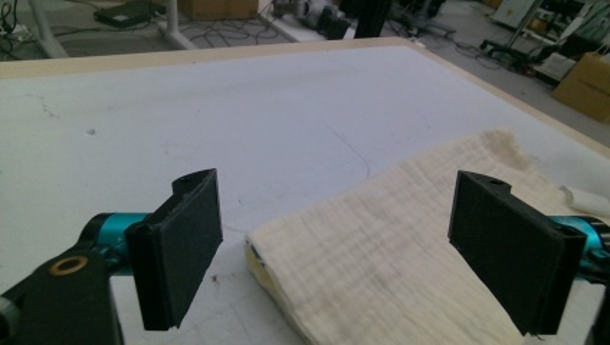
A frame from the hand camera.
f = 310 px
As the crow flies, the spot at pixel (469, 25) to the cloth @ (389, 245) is 4.56m.
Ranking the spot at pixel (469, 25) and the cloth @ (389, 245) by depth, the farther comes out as the spot at pixel (469, 25).
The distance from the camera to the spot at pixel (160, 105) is 0.28m.
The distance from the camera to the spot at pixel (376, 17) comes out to 1.32m.
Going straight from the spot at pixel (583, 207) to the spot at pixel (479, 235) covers 0.29m.
